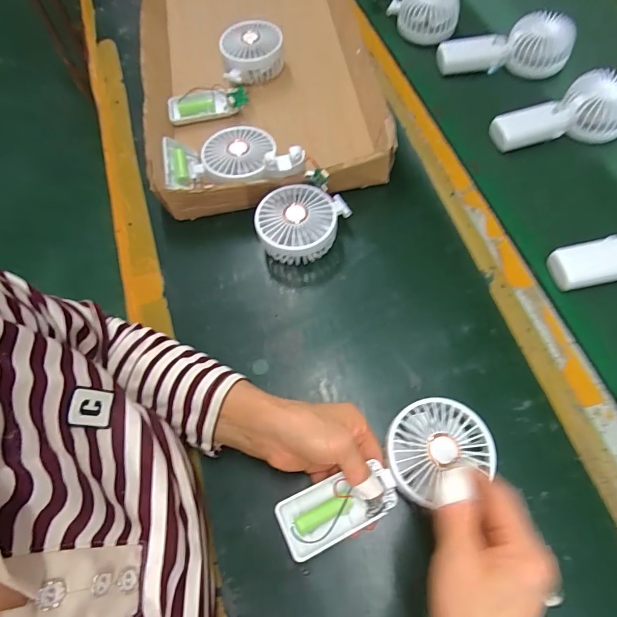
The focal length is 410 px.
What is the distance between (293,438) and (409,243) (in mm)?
271

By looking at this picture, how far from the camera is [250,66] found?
0.59 metres

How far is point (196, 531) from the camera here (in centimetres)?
27.0

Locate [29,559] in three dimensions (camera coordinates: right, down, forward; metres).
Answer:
(-0.128, 0.117, 0.188)

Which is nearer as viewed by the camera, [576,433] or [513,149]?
[576,433]

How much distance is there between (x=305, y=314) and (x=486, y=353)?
0.19 metres

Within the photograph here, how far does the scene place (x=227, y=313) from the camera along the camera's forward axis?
446mm

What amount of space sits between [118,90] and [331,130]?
335 mm

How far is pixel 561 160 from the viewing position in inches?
20.83

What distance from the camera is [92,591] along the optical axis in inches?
8.06

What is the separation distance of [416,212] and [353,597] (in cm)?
39.7

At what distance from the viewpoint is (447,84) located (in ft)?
2.01

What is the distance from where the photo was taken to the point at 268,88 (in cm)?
61.8

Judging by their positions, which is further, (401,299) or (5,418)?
(401,299)

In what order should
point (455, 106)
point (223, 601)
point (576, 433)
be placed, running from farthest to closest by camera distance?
point (455, 106)
point (576, 433)
point (223, 601)

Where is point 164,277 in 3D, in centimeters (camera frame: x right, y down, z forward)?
(-16.1, -3.3, 47.3)

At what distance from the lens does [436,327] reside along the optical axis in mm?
416

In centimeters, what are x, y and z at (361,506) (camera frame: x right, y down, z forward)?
(4.5, 16.4, 32.4)

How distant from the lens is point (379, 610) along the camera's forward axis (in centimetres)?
31.2

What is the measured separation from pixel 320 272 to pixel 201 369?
18.4 cm

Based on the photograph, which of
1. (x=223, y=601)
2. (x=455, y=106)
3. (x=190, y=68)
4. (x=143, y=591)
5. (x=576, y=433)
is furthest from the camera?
(x=190, y=68)

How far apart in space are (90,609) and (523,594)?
221 millimetres

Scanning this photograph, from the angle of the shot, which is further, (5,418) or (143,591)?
(143,591)
